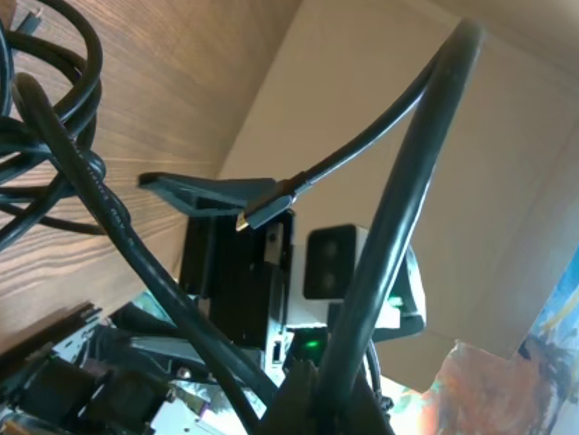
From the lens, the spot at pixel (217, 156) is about 89.7 centimetres away.
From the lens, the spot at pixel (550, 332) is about 302.0 centimetres away.
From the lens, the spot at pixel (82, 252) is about 54.6 centimetres away.
